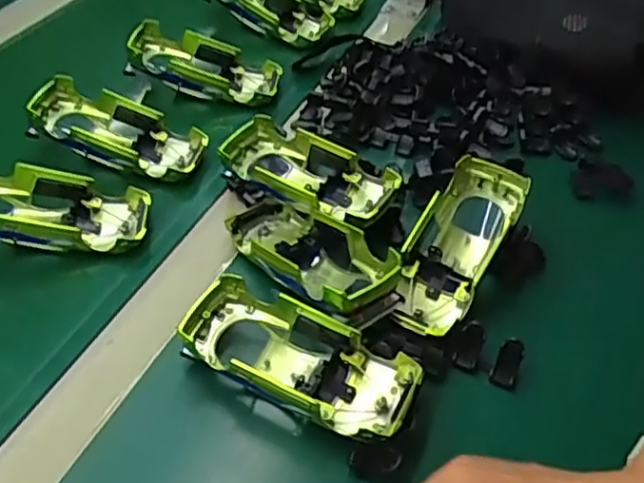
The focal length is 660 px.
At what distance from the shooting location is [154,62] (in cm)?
59.9

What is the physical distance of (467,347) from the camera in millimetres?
388

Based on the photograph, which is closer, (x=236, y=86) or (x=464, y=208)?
(x=464, y=208)

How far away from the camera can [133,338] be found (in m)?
0.407

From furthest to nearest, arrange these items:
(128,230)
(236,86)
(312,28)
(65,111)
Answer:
(312,28)
(236,86)
(65,111)
(128,230)

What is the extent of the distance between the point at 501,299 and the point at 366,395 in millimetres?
138

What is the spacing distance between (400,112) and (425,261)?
17.3 cm

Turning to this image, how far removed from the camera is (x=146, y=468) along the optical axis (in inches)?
13.43

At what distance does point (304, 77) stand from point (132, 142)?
0.610 ft

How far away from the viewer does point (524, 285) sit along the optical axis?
0.451m

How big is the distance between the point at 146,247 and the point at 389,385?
0.692ft

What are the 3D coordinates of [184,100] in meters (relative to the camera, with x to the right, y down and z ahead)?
(-0.125, -0.128, 0.597)

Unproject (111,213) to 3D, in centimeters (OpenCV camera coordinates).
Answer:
(-15.4, -2.1, 48.4)

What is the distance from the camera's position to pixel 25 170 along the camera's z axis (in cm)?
46.5

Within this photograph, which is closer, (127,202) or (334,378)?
(334,378)

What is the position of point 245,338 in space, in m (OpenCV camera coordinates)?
(-0.047, 0.060, 0.412)

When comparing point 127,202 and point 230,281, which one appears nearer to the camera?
point 230,281

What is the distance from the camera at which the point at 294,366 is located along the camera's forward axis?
0.387 m

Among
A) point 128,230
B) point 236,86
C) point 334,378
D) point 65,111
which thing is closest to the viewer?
point 334,378

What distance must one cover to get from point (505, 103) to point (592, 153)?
3.56 inches

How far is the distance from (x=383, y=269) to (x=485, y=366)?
3.27 inches

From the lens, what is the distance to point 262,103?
588mm

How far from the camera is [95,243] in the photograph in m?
0.456
